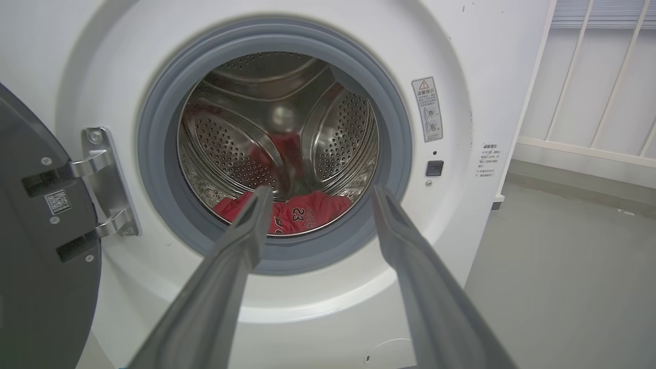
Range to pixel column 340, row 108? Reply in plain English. It's roughly 699 mm from the lens.
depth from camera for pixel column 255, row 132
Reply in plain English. Somewhere near 693 mm.
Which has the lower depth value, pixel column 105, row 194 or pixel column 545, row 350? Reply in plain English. It looks like pixel column 105, row 194 is nearer.
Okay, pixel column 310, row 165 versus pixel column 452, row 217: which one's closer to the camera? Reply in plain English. pixel column 452, row 217
